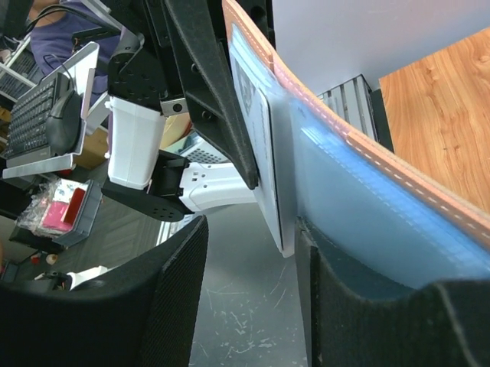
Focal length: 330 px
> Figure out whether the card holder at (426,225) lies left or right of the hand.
right
